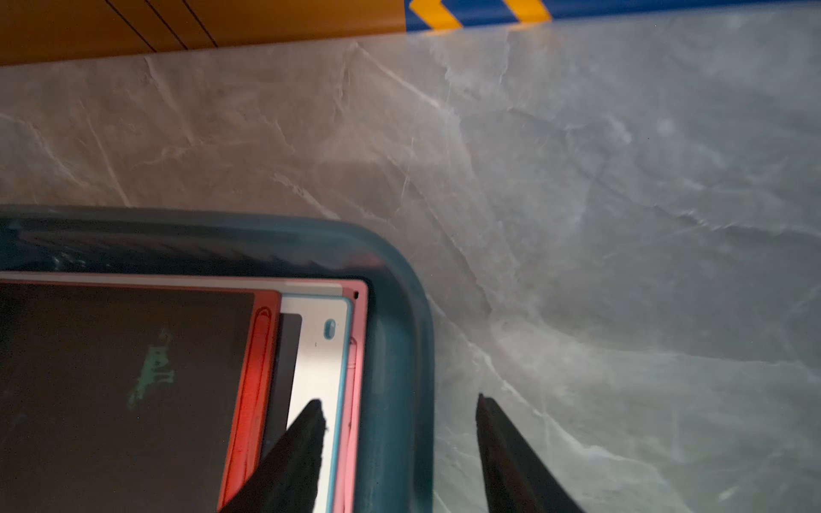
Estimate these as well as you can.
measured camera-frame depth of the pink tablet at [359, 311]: 17.4 centimetres.
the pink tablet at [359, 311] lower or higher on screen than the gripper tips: Higher.
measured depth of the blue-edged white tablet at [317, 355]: 16.5 centimetres.
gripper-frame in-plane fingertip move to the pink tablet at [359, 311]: 2.7 centimetres left and 2.0 centimetres down.
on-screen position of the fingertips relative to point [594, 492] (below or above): Above.
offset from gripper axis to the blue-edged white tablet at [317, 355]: 4.9 centimetres left and 3.6 centimetres down.
